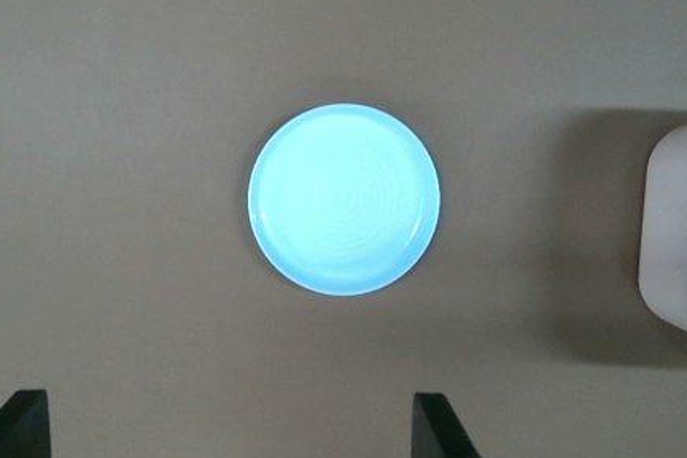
Question: Is the width of the blue plate above 90 mm? (Y/N)
Answer: Y.

